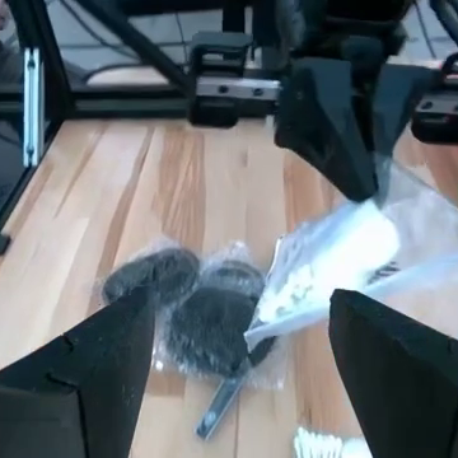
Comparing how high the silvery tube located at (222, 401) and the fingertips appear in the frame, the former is lower.
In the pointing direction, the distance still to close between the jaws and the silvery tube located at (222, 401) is 15 centimeters.
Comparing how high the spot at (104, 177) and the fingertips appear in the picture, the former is higher.
